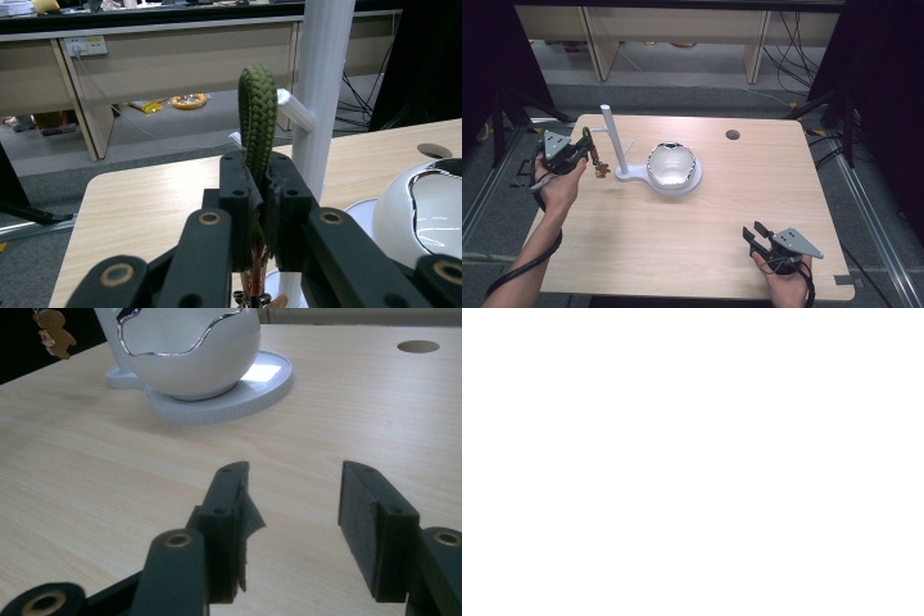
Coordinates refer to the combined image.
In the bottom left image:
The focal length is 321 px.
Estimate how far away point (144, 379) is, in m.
0.300
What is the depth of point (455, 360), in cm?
35.8
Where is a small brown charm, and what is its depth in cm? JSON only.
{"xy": [53, 332], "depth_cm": 37.3}
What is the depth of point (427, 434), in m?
0.254
